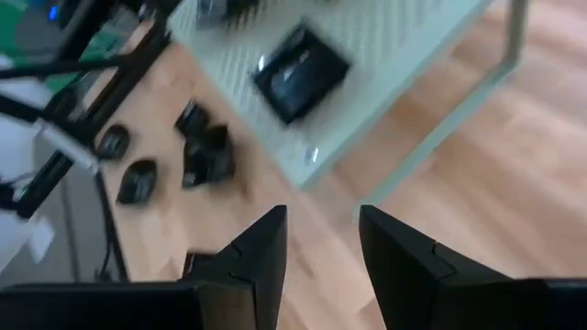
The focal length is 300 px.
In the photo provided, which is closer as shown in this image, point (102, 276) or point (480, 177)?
point (480, 177)

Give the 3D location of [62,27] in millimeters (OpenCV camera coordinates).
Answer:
(-684, -400, 850)

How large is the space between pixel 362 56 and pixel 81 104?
2.603 feet

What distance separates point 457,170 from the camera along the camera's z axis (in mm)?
282

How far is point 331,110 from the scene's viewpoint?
0.689ft

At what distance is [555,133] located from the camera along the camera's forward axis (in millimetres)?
253

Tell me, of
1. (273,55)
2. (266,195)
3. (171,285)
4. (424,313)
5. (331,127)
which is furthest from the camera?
(266,195)

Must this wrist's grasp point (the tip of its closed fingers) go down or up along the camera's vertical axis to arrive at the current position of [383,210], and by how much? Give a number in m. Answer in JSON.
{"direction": "down", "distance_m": 0.028}

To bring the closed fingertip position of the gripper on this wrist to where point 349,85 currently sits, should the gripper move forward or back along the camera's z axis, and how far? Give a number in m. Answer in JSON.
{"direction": "forward", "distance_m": 0.100}

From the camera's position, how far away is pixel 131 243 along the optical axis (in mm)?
493

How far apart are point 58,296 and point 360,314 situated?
297 mm

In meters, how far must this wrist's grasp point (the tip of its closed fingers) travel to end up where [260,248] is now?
0.043

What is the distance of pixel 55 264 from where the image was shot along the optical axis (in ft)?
7.374

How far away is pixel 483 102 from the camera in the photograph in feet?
0.946

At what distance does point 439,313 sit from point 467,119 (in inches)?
11.10

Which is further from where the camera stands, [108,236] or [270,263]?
[108,236]

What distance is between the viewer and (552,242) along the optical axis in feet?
0.763

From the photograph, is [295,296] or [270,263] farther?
[295,296]

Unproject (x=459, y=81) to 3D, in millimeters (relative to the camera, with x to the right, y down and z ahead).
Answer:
(167, -87, 307)

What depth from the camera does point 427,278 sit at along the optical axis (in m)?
0.060

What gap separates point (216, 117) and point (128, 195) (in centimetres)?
20.9

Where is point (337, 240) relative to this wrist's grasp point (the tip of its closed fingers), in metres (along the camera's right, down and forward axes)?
(0.030, 0.063, 0.212)

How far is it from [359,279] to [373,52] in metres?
0.213

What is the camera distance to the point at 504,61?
11.22 inches

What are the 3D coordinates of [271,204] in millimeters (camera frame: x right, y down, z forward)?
(-34, 50, 378)

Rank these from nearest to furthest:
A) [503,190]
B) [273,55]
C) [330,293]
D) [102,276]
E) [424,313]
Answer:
[424,313] < [273,55] < [503,190] < [330,293] < [102,276]

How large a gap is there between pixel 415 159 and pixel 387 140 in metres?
0.037
